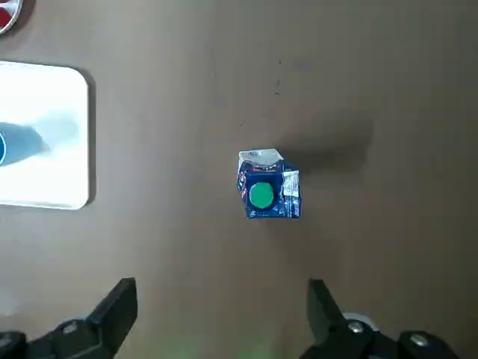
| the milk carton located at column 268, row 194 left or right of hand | right |
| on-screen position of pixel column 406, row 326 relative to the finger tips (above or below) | below |
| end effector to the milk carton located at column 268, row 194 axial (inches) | 9 |
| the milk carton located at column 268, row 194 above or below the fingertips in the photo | above |
